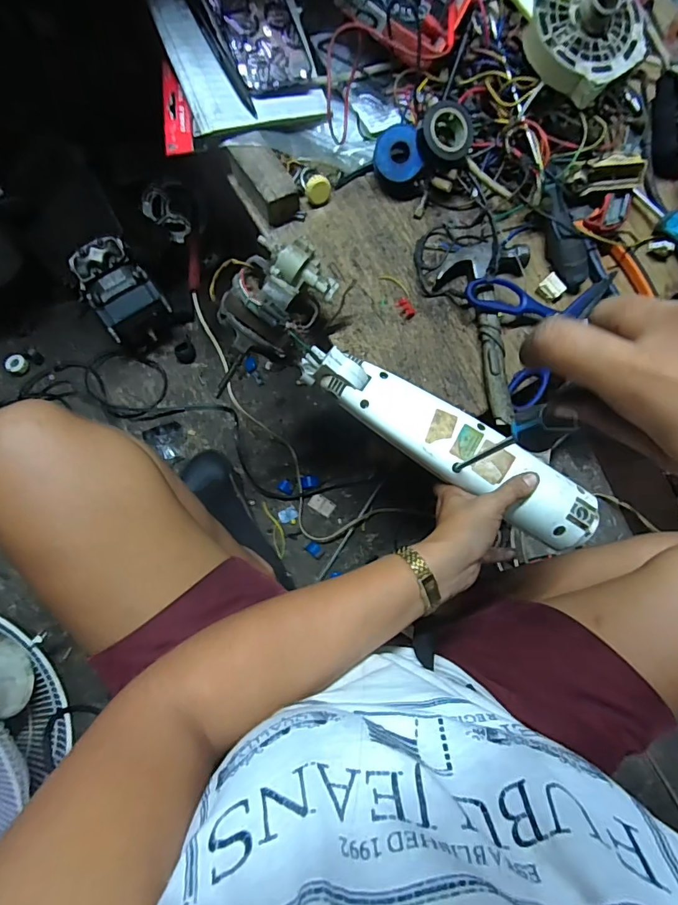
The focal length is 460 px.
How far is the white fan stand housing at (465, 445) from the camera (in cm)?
44.7
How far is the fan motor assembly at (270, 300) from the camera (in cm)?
45.8
